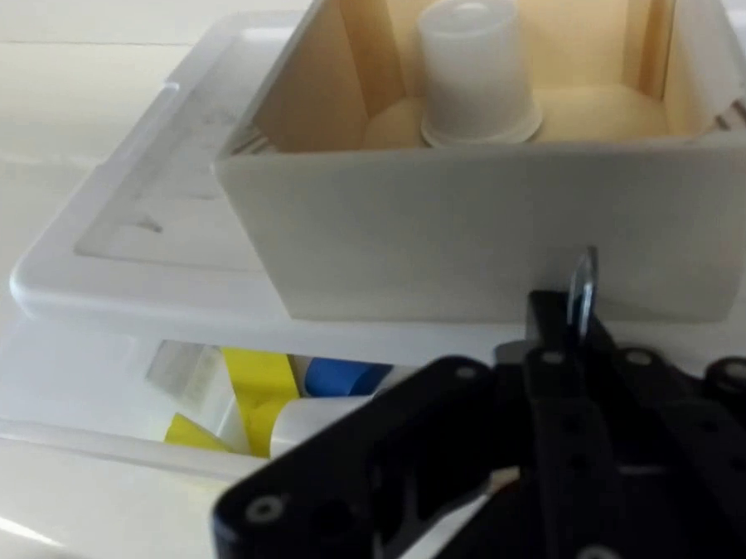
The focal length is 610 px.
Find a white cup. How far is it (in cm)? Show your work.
Pixel: (482, 110)
Edges: (425, 70), (526, 65)
Apparent size = √((526 − 425)² + (70 − 65)²) = 101 px
Actual size ≈ 3.8 cm
Distance = focal length × actual size / apparent size = 610 × 3.8 / 101 = 23.0 cm
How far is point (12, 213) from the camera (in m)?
0.459
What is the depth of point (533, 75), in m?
0.258
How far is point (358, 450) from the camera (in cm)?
9.6
